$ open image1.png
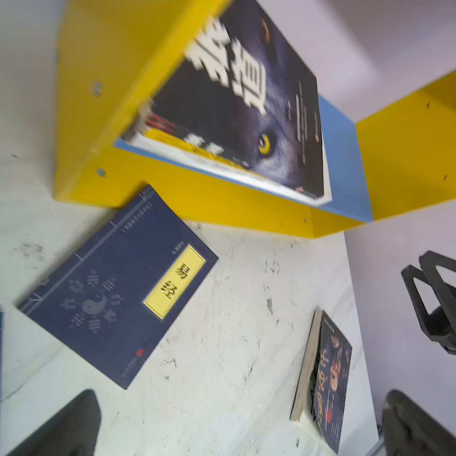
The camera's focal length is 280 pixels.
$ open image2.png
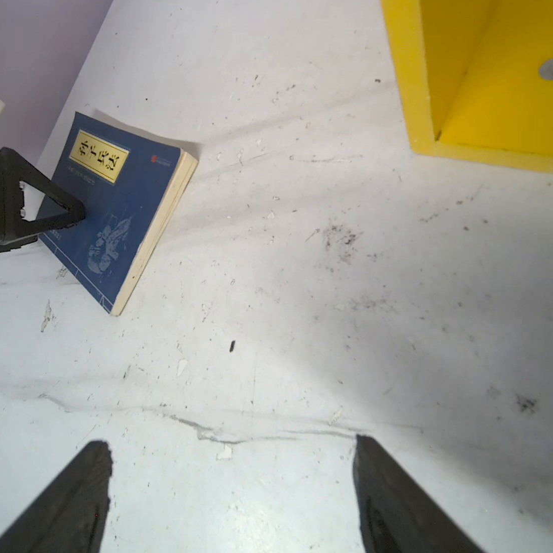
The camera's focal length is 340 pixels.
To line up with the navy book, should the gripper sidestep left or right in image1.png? left
